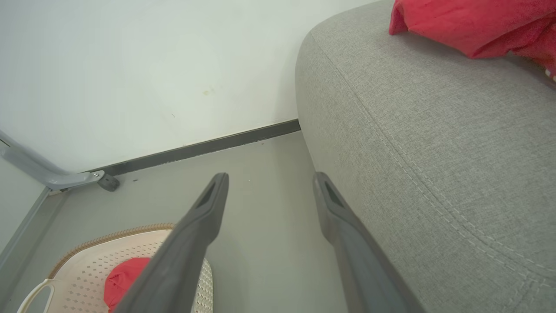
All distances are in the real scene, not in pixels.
Prompt: dist the spot at pixel (465, 119) to the spot at pixel (358, 78)?
Response: 12.3 centimeters

Prompt: which of the spot at pixel (104, 79) and the spot at pixel (416, 161) does the camera see from farther away
Response: the spot at pixel (104, 79)

Prompt: Depth check: which is nearer the camera, the spot at pixel (64, 211) or the spot at pixel (426, 103)?
Response: the spot at pixel (426, 103)

Prompt: Give me the range from the camera to the spot at pixel (358, 78).
Response: 24.7 centimeters

Prompt: If you measured straight from the spot at pixel (426, 103) to the spot at pixel (128, 46) with a ruler, what would you get?
Response: 57.2 centimeters

Prompt: Would the spot at pixel (465, 119) be more than 40 centimeters from the camera in this shot?
Response: no

